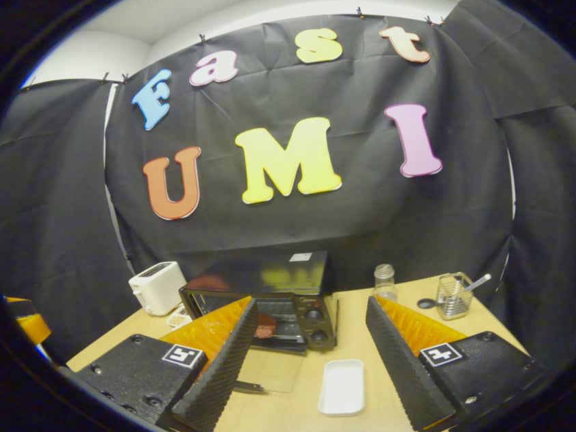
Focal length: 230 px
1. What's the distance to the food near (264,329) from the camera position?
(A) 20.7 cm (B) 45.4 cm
B
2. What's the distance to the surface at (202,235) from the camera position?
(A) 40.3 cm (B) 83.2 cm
B
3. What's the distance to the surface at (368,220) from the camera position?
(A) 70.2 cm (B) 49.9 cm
A
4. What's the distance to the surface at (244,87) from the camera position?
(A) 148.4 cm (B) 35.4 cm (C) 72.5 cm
C
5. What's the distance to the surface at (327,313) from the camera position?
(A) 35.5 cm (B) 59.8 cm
A
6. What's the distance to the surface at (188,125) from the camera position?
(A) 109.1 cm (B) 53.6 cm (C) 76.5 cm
C
